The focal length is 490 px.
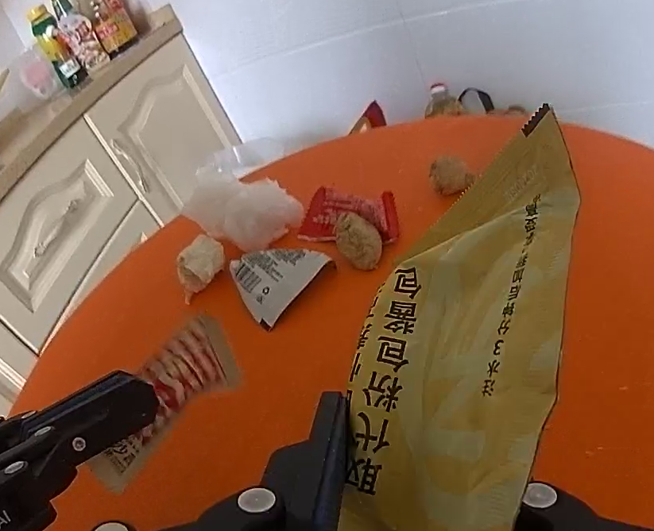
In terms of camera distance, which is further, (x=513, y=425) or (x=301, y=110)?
(x=301, y=110)

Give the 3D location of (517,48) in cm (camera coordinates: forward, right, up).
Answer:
(98.1, 42.0, 50.3)

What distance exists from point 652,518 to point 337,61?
1.160 m

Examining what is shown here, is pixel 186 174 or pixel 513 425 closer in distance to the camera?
pixel 513 425

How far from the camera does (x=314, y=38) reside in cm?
109.3

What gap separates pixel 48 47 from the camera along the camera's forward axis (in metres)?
0.987

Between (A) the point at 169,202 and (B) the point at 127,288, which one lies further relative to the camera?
(A) the point at 169,202

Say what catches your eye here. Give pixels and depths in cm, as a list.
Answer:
- large yellow-green packet [466,345]: 8.6 cm

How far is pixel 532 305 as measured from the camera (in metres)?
0.078

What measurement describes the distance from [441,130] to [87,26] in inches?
40.21

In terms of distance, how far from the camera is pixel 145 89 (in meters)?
1.028

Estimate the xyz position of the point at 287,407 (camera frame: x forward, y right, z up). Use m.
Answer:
(0.244, -0.021, -0.072)

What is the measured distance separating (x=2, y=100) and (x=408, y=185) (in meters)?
1.393

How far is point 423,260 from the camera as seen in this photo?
103 millimetres

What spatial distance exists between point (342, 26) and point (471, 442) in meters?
1.141

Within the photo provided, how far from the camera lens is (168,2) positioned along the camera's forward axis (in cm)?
108.6

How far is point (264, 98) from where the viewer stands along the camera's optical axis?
1254 millimetres

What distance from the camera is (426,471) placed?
0.274ft
